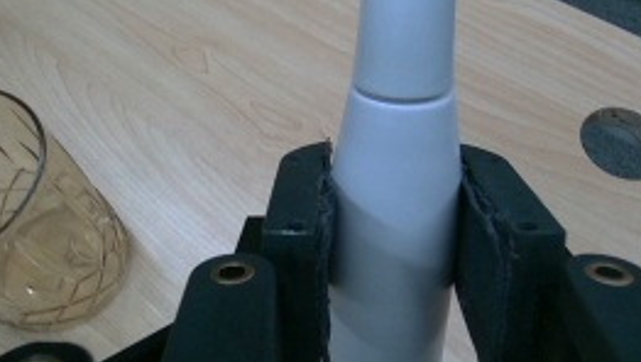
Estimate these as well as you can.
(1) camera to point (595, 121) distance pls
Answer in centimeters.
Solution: Roughly 31.3 centimeters.
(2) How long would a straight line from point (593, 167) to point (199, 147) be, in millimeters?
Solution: Roughly 226 millimeters.
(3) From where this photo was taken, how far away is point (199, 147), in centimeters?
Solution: Roughly 31.1 centimeters.
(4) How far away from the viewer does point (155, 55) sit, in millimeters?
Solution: Roughly 345 millimeters.
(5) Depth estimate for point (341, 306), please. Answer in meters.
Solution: Roughly 0.097 meters.
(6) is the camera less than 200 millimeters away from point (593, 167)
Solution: No.
